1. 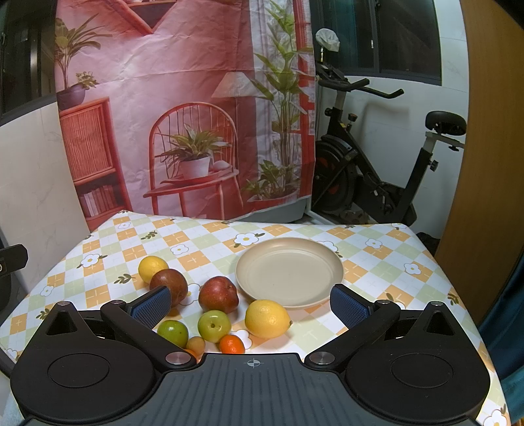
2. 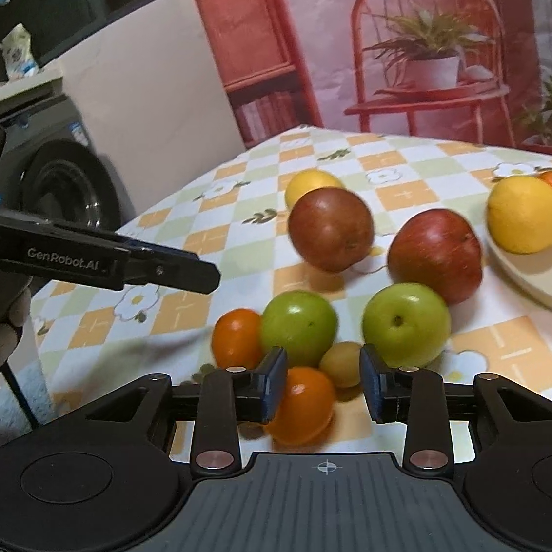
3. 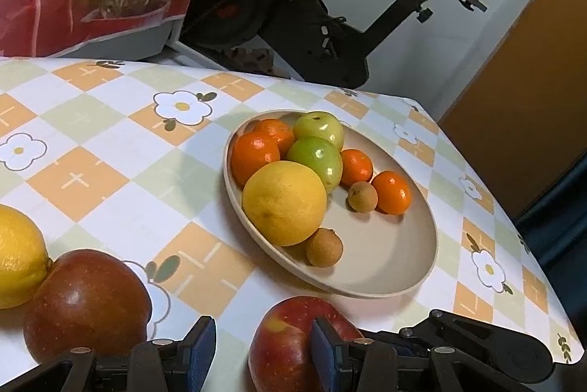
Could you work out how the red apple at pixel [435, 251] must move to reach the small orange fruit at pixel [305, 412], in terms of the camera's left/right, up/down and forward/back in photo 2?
72 millimetres to the left, 77 millimetres down, 38 millimetres back.
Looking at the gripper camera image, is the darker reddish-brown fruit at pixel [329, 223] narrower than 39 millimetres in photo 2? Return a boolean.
False
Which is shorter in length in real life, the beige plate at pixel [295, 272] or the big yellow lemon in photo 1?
The big yellow lemon.
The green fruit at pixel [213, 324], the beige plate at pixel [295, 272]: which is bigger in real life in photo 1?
The beige plate.
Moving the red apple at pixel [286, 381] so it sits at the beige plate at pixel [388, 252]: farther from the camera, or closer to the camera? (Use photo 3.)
Farther.
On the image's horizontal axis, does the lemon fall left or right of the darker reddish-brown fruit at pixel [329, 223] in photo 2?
Right.
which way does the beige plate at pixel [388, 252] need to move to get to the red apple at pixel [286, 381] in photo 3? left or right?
Left.
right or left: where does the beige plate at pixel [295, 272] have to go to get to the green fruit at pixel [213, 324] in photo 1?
Left.
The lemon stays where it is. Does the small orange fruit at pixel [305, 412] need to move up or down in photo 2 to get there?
Up.
